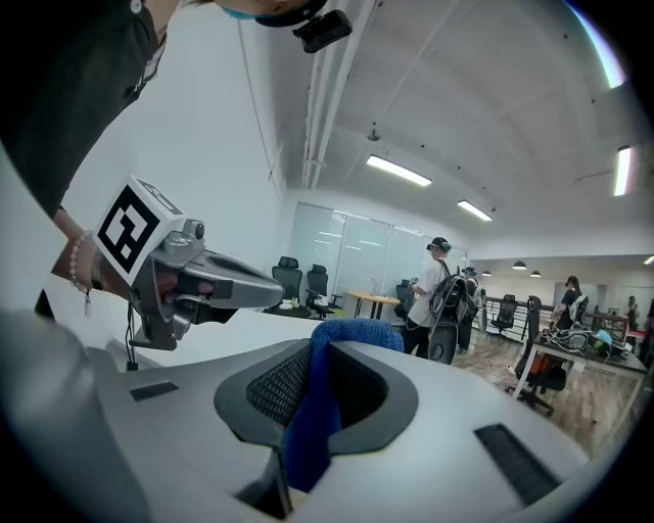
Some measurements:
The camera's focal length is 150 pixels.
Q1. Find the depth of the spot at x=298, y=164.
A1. The camera is 286.7 cm from the spot at x=298, y=164.

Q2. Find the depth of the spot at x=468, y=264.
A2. The camera is 383.0 cm from the spot at x=468, y=264.

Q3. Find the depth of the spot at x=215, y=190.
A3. The camera is 75.2 cm from the spot at x=215, y=190.

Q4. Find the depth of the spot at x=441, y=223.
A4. The camera is 365.0 cm from the spot at x=441, y=223.

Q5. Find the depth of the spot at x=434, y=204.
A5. The camera is 355.7 cm from the spot at x=434, y=204.

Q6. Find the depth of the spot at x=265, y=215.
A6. The camera is 188.2 cm from the spot at x=265, y=215.

